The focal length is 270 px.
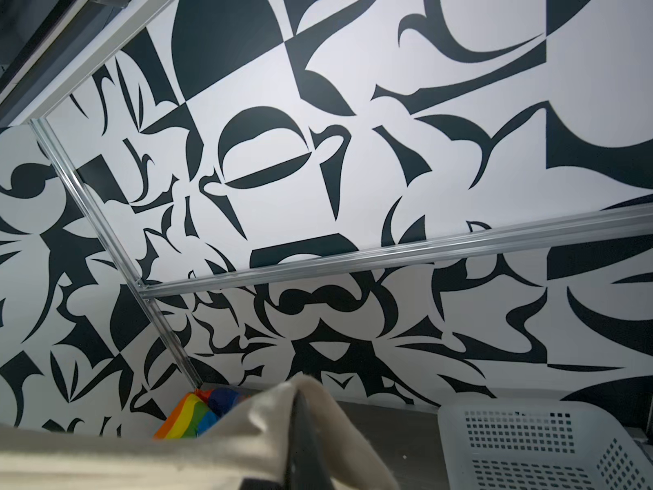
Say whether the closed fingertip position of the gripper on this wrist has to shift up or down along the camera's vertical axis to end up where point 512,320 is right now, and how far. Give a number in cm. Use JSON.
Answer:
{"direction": "down", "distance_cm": 8.3}

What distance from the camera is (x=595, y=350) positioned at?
54.7 centimetres

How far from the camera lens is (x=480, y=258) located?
522mm

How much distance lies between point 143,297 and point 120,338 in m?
0.132

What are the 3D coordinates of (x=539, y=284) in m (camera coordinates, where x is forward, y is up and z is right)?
(0.518, -0.063, 0.357)

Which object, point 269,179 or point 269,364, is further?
point 269,364

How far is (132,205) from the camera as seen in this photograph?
2.235ft

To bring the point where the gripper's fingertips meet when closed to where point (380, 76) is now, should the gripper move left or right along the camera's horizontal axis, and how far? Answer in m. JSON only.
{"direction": "right", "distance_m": 0.088}

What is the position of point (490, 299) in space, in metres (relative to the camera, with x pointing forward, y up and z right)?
(0.558, -0.096, 0.302)

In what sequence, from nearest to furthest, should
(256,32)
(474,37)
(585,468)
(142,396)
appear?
(474,37) → (256,32) → (585,468) → (142,396)

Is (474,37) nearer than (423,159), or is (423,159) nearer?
(474,37)

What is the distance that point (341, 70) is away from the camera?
0.414 m

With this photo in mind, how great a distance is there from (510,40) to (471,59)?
39 mm

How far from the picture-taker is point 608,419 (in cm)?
51.0

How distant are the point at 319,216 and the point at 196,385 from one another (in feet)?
2.847

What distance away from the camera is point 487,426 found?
0.609 metres

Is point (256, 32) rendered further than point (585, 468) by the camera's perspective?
No

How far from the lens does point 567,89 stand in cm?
36.6

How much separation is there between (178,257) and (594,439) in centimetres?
93.2

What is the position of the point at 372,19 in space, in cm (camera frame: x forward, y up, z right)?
(37.8, 28.2, 5.8)

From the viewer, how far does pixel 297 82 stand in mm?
438

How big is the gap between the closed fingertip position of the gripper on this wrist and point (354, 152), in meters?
0.428

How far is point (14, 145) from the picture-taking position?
580 mm

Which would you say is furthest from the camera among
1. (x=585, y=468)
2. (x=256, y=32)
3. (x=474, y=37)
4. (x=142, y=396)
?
(x=142, y=396)

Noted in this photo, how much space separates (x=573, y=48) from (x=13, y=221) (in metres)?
1.062

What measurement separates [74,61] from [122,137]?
0.495 ft

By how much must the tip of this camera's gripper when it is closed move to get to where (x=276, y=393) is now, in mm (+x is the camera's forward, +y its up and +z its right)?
(-6, 6, -3)
